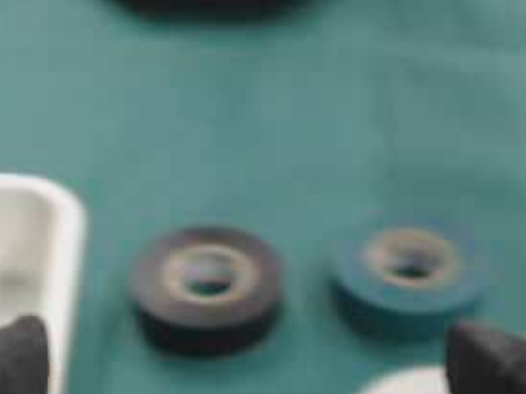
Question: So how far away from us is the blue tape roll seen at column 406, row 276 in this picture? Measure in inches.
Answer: 21.2 in

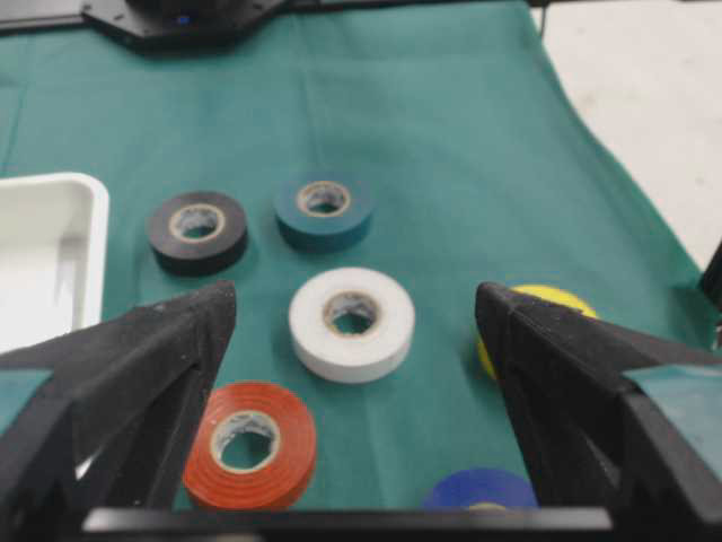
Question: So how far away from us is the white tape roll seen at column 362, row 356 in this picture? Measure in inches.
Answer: 16.5 in

